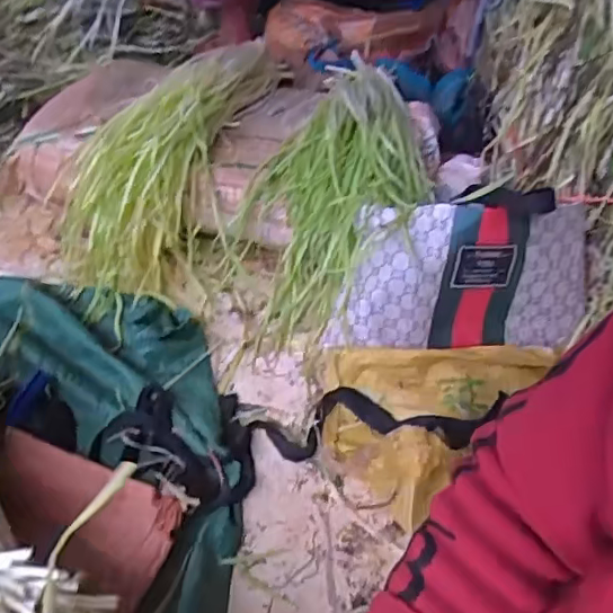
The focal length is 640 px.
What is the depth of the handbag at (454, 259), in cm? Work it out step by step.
Edges: (330, 321), (582, 319)
True size ≈ 32.7 cm
Size in pixels = √((582 − 330)² + (321 − 319)²) = 252 px
Depth = focal length × true size / size in pixels = 640 × 32.7 / 252 = 83.0 cm
